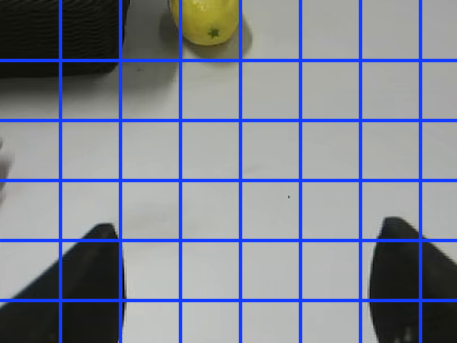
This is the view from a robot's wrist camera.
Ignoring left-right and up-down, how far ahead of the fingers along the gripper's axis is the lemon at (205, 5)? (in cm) 38.4
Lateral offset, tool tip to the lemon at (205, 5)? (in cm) left by 3.0
